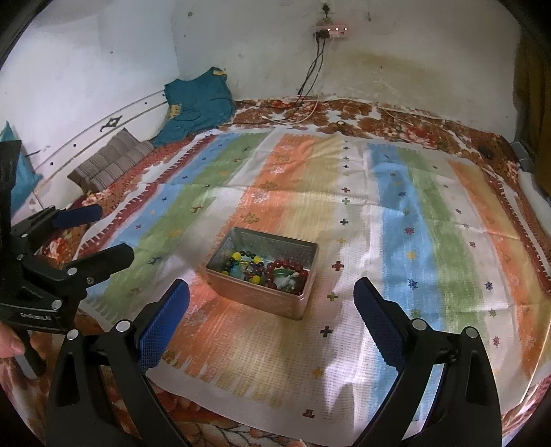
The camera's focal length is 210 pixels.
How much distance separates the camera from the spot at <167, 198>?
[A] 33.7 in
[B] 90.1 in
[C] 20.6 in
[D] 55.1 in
C
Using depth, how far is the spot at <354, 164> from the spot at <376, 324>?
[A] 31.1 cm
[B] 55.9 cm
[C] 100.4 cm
B
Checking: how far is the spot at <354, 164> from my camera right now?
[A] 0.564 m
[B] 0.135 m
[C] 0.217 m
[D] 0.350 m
A
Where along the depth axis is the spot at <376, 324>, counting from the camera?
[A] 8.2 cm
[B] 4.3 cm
A
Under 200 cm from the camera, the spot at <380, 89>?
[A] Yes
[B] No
A
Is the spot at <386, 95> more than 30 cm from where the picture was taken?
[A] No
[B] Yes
B
